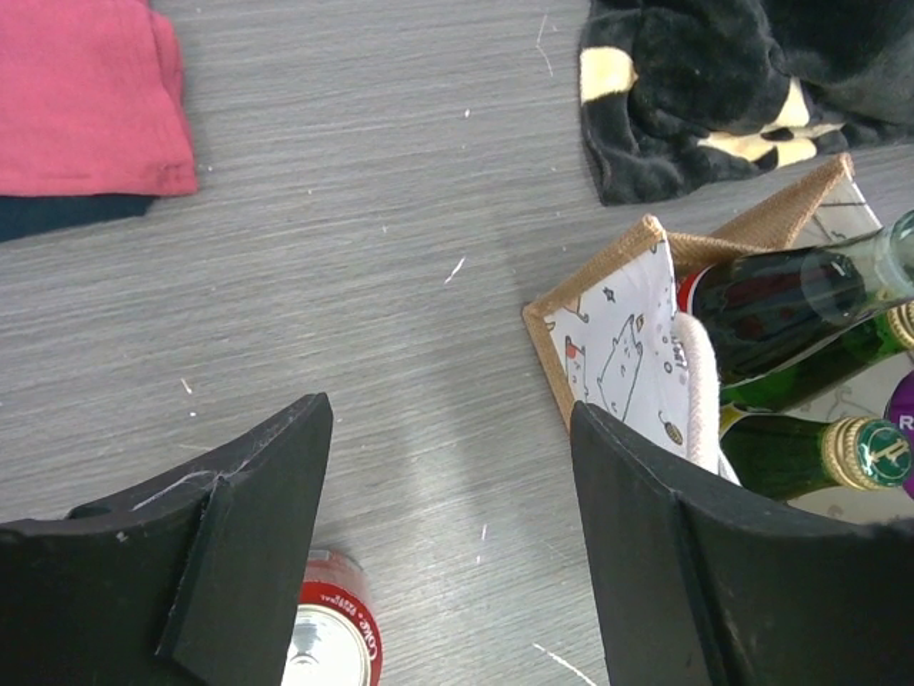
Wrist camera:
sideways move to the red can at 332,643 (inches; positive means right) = -1.9
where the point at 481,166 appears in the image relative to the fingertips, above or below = above
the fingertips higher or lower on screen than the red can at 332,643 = higher
